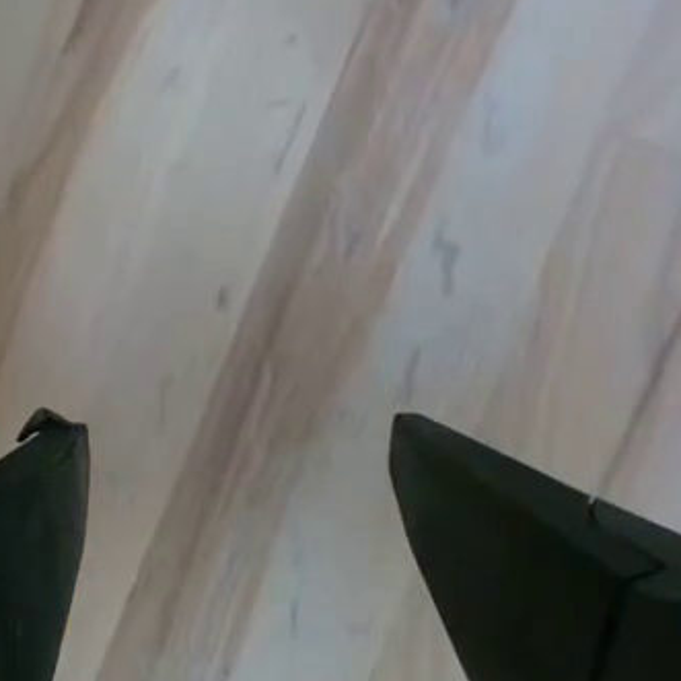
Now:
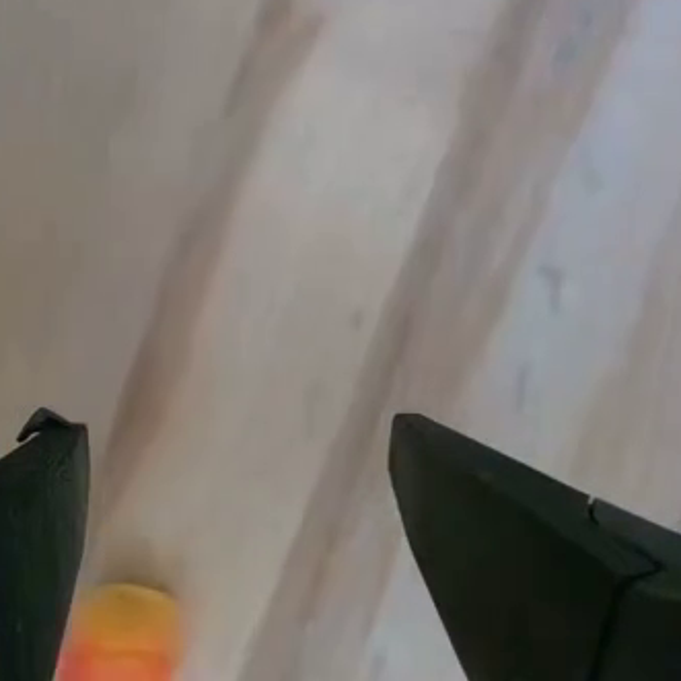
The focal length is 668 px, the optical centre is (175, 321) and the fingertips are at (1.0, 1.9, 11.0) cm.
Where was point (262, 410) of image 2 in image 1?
[106, 404]
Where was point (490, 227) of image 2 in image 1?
[379, 188]
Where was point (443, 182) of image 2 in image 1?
[326, 137]
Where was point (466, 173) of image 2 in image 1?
[352, 127]
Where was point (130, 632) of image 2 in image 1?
out of view
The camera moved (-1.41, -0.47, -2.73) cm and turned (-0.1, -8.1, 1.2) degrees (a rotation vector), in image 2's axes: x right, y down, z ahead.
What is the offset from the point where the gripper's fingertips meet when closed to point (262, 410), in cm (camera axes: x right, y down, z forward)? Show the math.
Same point in image 1: (106, 404)
Lens distortion: small
Without the rotation = (106, 404) rotated by (0.1, 8.1, -1.2) degrees = (202, 403)
Shift in x = 202 − 262 = -60 px
Pixels from centre = 202 − 175 = 27 px
Depth = (focal length × move right − pixels from centre × move ahead) / shift = (668 × (-1.41) − 27 × (-2.73)) / (-60) = (-941.88 − (-73.71)) / (-60) = -868.17 / (-60) = 14.5 cm
Right of the camera = (x − centre x) × depth / focal length = (262 − 175) × 14.5 / 668 = 1.9 cm
Down from the camera = (y − centre y) × depth / focal length = (410 − 321) × 14.5 / 668 = 1.9 cm
Offset = (right, down, depth) − fingertips = (1.9, 1.9, 14.5) − (1.0, 1.9, 11.0) = (0.9, 0.0, 3.5) cm
Would the fingertips close on that exact spot? no
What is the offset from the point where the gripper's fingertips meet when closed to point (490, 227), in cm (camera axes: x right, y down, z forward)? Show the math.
Same point in image 1: (379, 188)
Lens distortion: small
Without the rotation = (379, 188) rotated by (0.1, 8.1, -1.2) degrees = (485, 174)
Shift in y = 174 − 227 = -53 px
Pixels from centre = 174 − 321 = -147 px
Depth = (focal length × move down − pixels from centre × move ahead) / shift = (668 × (-0.47) − (-147) × (-2.73)) / (-53) = (-313.96 − 401.31) / (-53) = -715.27 / (-53) = 13.5 cm
Right of the camera = (x − centre x) × depth / focal length = (490 − 175) × 13.5 / 668 = 6.4 cm
Down from the camera = (y − centre y) × depth / focal length = (227 − 321) × 13.5 / 668 = -1.9 cm
Offset = (right, down, depth) − fingertips = (6.4, -1.9, 13.5) − (1.0, 1.9, 11.0) = (5.4, -3.8, 2.5) cm
Would the fingertips close on that exact spot? no
